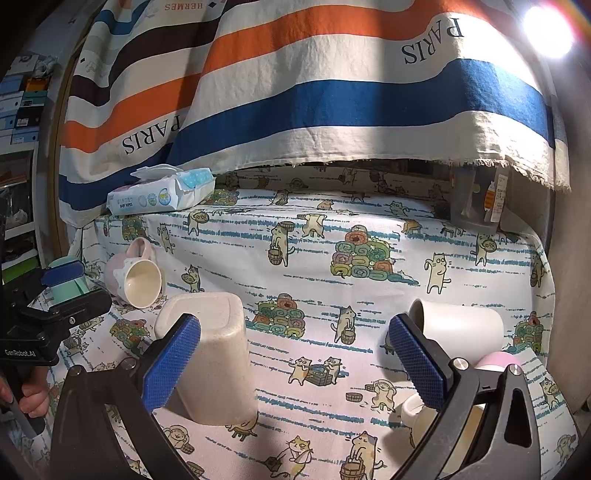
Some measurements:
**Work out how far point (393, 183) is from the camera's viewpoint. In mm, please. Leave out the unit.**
373

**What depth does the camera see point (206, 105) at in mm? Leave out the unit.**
294

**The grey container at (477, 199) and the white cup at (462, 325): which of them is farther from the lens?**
grey container

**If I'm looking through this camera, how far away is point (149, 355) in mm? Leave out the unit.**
66

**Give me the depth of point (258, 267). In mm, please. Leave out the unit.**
295

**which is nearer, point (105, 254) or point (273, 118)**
point (273, 118)

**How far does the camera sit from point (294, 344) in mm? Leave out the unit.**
267

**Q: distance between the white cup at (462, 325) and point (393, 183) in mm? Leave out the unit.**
279

